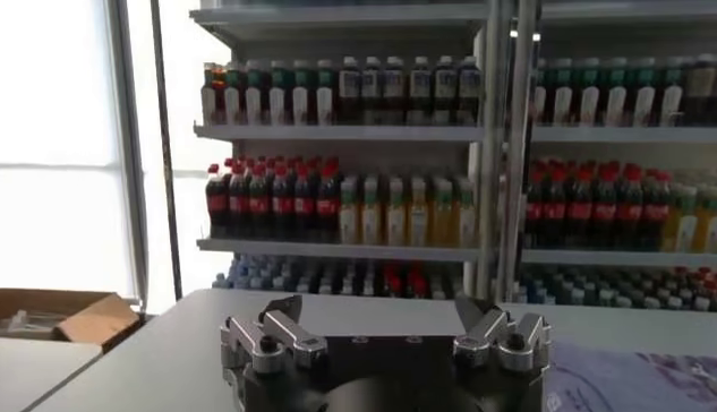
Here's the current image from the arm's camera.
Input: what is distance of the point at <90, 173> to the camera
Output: 73.3 inches
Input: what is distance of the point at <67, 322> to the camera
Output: 65.3 inches
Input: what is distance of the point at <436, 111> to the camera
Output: 43.4 inches
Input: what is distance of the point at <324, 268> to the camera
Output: 53.6 inches
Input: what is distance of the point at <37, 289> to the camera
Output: 77.4 inches
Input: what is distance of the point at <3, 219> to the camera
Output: 76.0 inches
